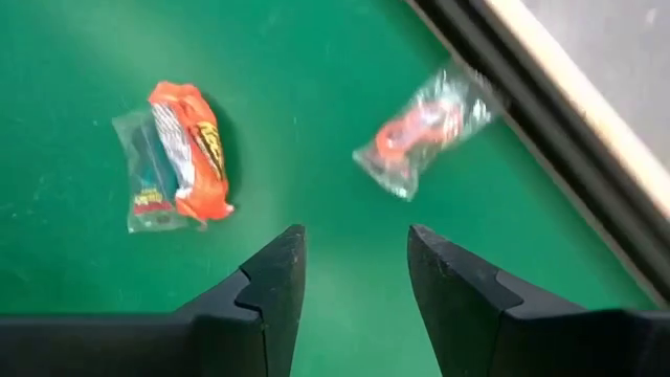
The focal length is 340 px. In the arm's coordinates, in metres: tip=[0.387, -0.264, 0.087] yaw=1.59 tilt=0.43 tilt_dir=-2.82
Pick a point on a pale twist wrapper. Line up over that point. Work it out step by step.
Pale twist wrapper: pixel (424, 130)
Where the gripper would land: (372, 227)
Offset right in the image ~ 0.028 m
Offset up in the image ~ 0.051 m
Image right, in the arm's axes = (cos(yaw), sin(yaw)) = (cos(1.59), sin(1.59)) = (-0.019, 1.000)
Image up, in the arm's axes = (-sin(yaw), cos(yaw)) = (-1.000, -0.019)
Move = offset right * image right + offset up * image up = 0.028 * (-0.019, 1.000) + 0.051 * (-1.000, -0.019) = (-0.052, 0.027) m
Target = tip + move = (0.387, -0.264) + (-0.052, 0.027) = (0.335, -0.237) m
Length of the move = sqrt((-0.052)**2 + 0.027**2) = 0.059 m
Lined up to begin with (within 0.02 m)? 0.059 >= 0.02, so no
